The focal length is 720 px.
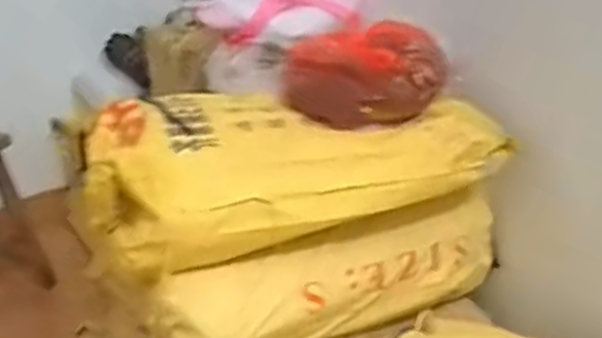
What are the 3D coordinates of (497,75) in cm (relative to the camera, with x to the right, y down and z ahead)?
(34.3, -16.3, 126.4)

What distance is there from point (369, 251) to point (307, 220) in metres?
0.149

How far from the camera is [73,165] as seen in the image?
1.238 meters

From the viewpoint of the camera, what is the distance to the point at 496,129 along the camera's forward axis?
1.183m

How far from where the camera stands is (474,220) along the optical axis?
1.252 metres

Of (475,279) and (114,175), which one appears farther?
(475,279)

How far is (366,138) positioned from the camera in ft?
3.663

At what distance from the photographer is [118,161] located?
1.018 meters

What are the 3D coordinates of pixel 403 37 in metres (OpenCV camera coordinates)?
(0.171, -0.219, 1.208)

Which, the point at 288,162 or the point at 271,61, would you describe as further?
the point at 271,61

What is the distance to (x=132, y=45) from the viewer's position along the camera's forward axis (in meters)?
2.659

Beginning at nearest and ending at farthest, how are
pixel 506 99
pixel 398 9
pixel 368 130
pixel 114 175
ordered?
1. pixel 114 175
2. pixel 368 130
3. pixel 506 99
4. pixel 398 9

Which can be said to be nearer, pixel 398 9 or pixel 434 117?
pixel 434 117

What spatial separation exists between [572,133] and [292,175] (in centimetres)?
47.1

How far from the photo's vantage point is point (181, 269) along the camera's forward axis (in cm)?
100.3

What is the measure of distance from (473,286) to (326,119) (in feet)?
1.424

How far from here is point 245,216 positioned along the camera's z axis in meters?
1.010

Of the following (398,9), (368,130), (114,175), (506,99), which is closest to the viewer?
(114,175)

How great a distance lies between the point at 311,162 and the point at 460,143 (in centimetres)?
24.6

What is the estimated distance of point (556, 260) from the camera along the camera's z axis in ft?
3.847

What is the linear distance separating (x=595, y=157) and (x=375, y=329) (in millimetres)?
442

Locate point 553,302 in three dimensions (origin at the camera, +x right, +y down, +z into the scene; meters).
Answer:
(0.410, 0.217, 1.169)

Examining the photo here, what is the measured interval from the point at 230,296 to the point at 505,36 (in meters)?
0.652
